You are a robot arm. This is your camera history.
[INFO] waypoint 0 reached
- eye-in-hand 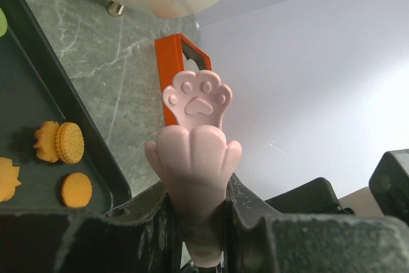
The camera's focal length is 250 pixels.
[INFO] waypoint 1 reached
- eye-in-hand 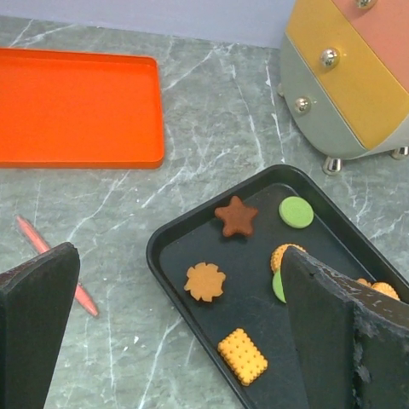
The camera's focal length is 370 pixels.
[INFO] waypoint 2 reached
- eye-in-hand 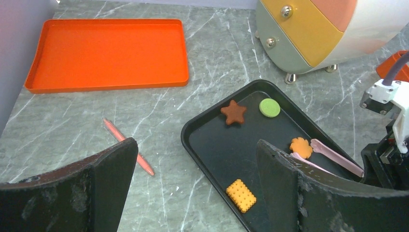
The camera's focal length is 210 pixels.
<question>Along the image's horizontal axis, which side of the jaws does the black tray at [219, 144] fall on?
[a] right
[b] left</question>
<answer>a</answer>
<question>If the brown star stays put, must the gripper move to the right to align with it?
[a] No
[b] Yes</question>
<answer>b</answer>
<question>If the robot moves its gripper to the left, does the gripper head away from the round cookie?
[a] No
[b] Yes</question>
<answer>b</answer>
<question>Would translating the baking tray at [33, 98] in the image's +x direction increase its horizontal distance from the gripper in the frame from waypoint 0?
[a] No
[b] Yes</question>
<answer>a</answer>
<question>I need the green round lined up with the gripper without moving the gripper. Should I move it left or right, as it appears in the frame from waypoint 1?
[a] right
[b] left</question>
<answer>b</answer>
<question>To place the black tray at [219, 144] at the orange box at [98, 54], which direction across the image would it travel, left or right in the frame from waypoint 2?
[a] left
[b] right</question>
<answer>a</answer>
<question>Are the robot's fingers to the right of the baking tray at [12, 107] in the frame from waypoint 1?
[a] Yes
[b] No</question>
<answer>a</answer>
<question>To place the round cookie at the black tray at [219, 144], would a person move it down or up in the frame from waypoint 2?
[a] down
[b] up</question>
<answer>a</answer>
